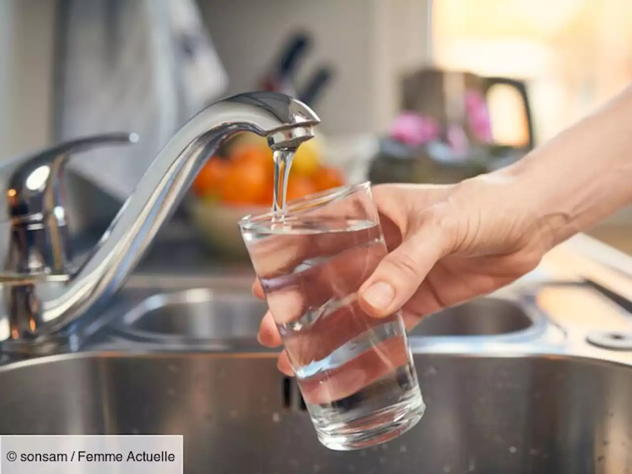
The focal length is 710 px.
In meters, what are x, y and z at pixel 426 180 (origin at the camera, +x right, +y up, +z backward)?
(0.17, 0.09, -1.08)

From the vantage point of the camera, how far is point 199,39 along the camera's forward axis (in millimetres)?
1366

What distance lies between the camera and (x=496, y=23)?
317 centimetres

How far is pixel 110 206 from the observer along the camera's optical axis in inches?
42.4

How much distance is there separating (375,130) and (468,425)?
152 cm

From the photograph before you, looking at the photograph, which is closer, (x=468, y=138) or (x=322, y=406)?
(x=322, y=406)

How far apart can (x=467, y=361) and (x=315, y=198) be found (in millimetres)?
221

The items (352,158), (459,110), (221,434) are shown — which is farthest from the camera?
(459,110)

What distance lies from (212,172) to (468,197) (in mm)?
636

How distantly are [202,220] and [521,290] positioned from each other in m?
0.46

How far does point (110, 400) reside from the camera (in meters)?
0.57

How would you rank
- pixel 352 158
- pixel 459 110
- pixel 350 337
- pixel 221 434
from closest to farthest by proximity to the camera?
pixel 350 337 < pixel 221 434 < pixel 352 158 < pixel 459 110

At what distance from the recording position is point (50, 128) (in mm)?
1017

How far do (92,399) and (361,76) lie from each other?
153 centimetres

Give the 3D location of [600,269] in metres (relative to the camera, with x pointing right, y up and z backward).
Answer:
(0.35, -0.04, -0.88)

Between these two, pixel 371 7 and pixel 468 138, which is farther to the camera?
pixel 371 7

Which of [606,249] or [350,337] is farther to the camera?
[606,249]

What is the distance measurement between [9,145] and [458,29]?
2.49 metres

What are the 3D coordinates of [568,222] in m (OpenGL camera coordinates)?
(0.21, 0.01, -0.58)

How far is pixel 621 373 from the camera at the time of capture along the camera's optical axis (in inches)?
20.9

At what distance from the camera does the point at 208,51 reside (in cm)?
143

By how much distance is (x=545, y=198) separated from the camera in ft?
1.82

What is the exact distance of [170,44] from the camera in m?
1.13
